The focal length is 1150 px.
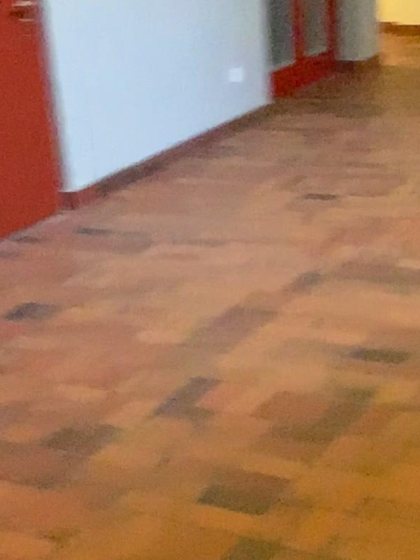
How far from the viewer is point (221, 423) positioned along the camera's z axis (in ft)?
11.2

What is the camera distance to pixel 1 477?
3.20 m

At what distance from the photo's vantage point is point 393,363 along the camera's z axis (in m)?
3.71

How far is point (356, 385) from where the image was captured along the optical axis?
11.8ft

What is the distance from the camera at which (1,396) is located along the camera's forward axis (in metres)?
3.71

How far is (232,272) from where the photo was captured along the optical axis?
4.66m

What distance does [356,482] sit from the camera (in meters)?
3.02
